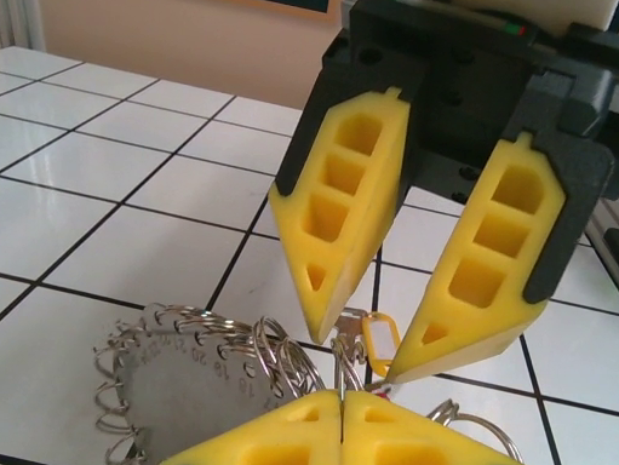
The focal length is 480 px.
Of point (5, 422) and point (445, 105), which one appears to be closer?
point (445, 105)

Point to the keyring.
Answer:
(182, 377)

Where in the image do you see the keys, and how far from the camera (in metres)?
(383,340), 0.286 metres

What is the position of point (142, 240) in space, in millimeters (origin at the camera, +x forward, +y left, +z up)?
(338, 115, -6)

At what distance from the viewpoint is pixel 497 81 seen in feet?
0.412

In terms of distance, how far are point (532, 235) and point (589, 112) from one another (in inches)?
1.30

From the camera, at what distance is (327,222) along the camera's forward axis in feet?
0.411

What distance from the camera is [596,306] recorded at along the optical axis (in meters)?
0.351

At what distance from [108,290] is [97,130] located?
0.783ft

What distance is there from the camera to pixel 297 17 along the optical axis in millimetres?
615

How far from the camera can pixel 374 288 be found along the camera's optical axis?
1.086 ft

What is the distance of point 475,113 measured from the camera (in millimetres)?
137

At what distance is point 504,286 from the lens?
4.17 inches

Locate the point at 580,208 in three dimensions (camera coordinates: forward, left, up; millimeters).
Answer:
(104, -61, 5)

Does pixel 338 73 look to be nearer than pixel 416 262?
Yes

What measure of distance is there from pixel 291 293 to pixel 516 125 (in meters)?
0.221

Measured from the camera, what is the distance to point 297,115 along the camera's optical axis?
1.953ft

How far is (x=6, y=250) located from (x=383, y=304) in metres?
0.242

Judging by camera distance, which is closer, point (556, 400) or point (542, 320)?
point (556, 400)
